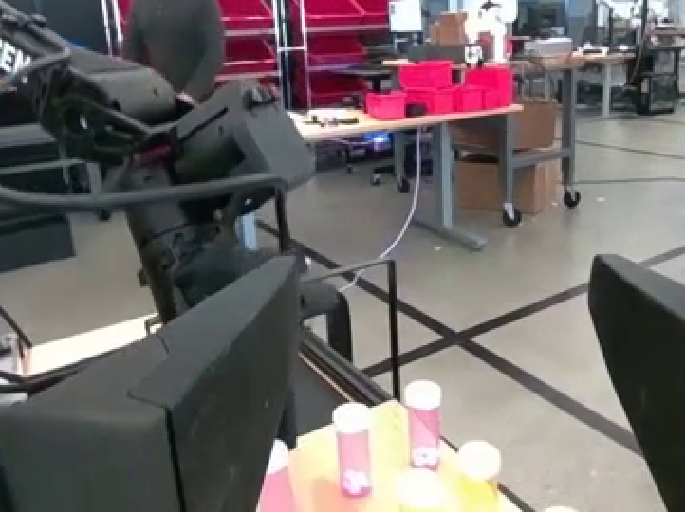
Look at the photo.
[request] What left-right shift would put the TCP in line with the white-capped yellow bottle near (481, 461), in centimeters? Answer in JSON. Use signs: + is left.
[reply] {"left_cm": -5.0}
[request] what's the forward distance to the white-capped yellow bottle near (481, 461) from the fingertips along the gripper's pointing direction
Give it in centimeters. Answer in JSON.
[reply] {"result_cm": 19.9}
